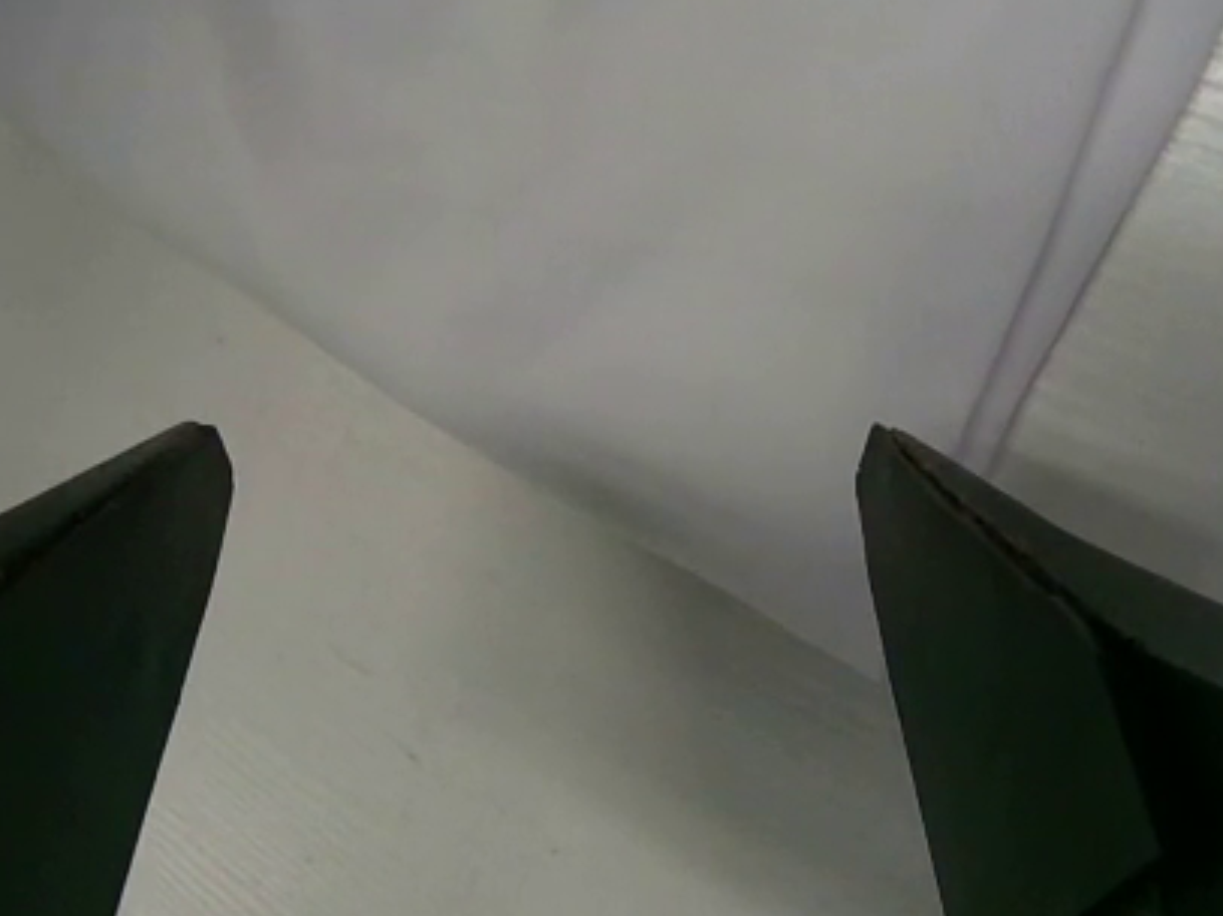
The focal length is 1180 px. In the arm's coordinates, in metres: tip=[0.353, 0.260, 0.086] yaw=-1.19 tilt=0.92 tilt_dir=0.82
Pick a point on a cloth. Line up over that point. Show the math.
Cloth: pixel (667, 7)
Spot straight below the gripper: (751, 390)
Offset right in the picture: about -0.016 m
Offset up in the picture: about 0.068 m
Picture right, in the arm's axes = (cos(yaw), sin(yaw)) = (cos(-1.19), sin(-1.19)) = (0.372, -0.928)
Picture up, in the arm's axes = (-sin(yaw), cos(yaw)) = (0.928, 0.372)
Move = offset right * picture right + offset up * picture up = -0.016 * (0.372, -0.928) + 0.068 * (0.928, 0.372) = (0.057, 0.040) m
New position = tip + move = (0.353, 0.260) + (0.057, 0.040) = (0.410, 0.300) m
Distance to move = sqrt(0.057^2 + 0.040^2) = 0.070 m
Lined up to begin with (within 0.02 m)? 0.070 >= 0.02, so no
